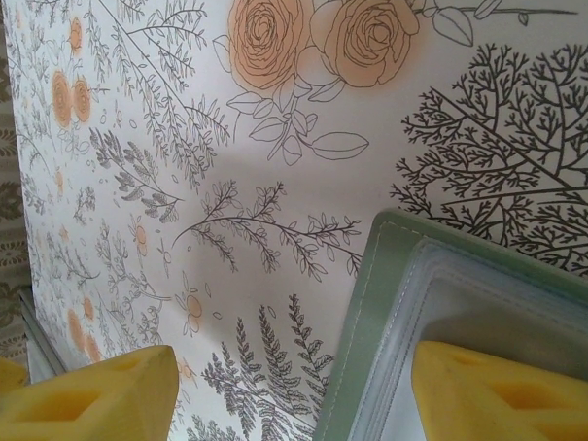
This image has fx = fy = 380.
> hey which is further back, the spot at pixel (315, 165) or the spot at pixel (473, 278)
The spot at pixel (315, 165).
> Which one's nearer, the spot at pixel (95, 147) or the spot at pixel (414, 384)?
The spot at pixel (414, 384).
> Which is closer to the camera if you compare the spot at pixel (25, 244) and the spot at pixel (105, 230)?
The spot at pixel (105, 230).
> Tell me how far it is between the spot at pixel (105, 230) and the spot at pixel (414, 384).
226 mm.
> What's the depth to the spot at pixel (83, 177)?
266 mm.
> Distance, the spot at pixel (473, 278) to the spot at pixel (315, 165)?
57 mm.
